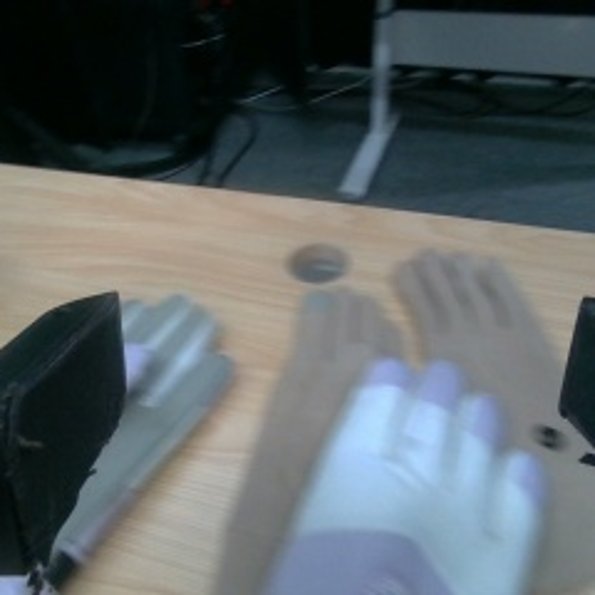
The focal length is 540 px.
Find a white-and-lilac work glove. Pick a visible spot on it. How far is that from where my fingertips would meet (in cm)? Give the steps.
Where the fingertips would meet: pixel (331, 328), depth: about 11.2 cm
White-and-lilac work glove: pixel (420, 511), depth: about 24.8 cm
Ahead = object depth - fingertip depth = 24.8 - 11.2 = 13.6 cm
Right of the fingertips: about 5.2 cm
Down from the fingertips: about 9.3 cm
Straight-line distance = sqrt(ahead^2 + right^2 + down^2) = sqrt(13.6^2 + 5.2^2 + 9.3^2) = 17.3 cm
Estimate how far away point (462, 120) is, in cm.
182.3
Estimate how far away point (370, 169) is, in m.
1.588
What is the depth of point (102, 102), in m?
1.627
